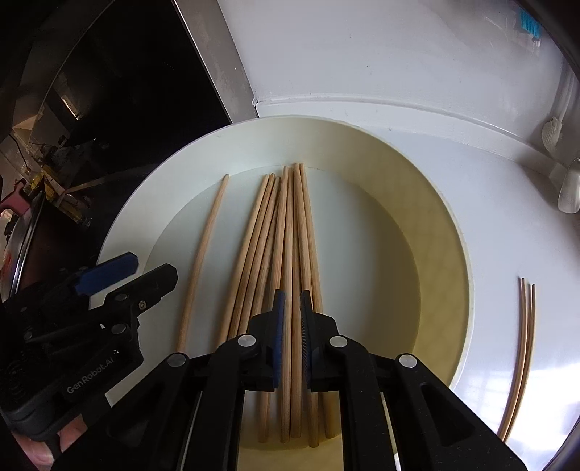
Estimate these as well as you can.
Could you estimate how far the single chopstick near 199,260 is from the camera? No need to be exact. Tell me briefly.

It's about 19 centimeters away.

What's the range from the camera to point 398,159? No need to be exact. Tell me briefly.

It's 13 centimeters away.

Judging from the image, how far is the single chopstick near 199,260 from point 398,159? No need to be exact. Tell me briefly.

18 centimeters or so.

Any idea how far point 348,256 is from the round cream plate near 452,253? No need to be exact. Tell me briefly.

Around 8 centimeters, point to point.

What depth does the camera see the round cream plate near 452,253 at? No need to be exact. Tell me briefly.

I'd say 10 centimeters.

Tell me how much more distant point 348,256 is than point 305,399. No need to be exact. Tell me briefly.

I'd say 4 centimeters.

Estimate, in the real 3D scene, the distance from point 338,376 to point 350,240. No need to be exact. Tell me briefly.

Estimated: 12 centimeters.

